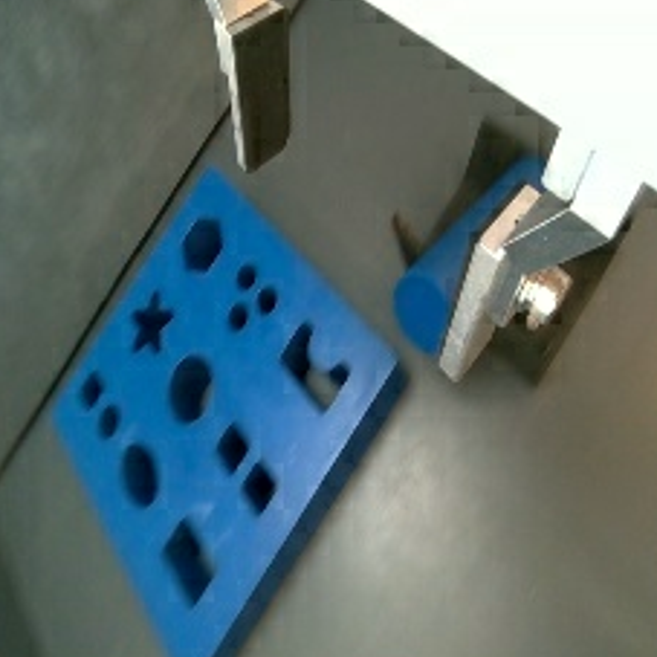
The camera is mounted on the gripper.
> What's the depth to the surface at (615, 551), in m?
That's 0.294 m.
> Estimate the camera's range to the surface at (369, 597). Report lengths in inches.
Around 13.2 in.
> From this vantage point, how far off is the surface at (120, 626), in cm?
39.2 cm or so.
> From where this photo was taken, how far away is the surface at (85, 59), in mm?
Looks like 433 mm.
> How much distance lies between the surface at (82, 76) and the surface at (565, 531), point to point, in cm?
It comes to 50.9 cm.
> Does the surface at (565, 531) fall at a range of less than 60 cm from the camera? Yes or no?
yes
